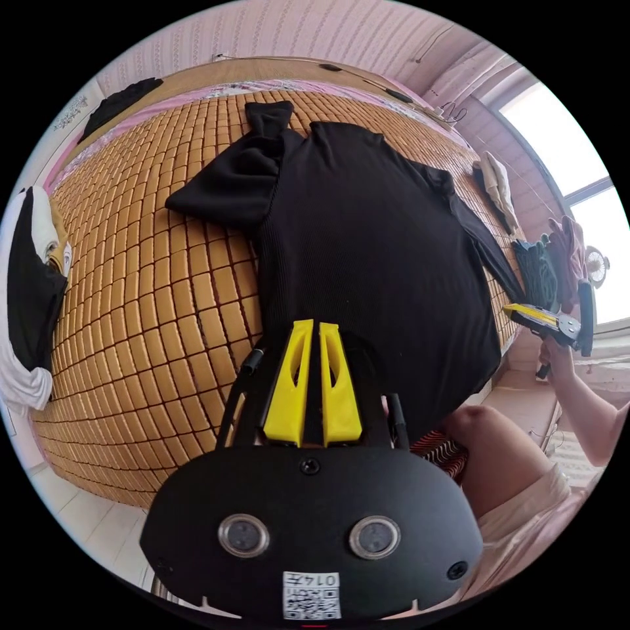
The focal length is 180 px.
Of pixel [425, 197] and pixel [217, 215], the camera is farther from pixel [425, 197].
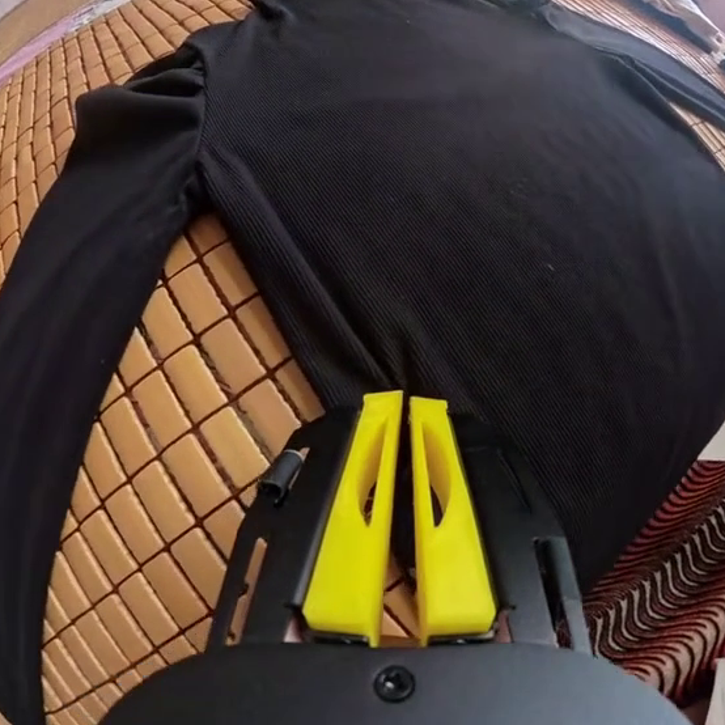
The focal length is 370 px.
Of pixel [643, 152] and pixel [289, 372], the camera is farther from pixel [643, 152].
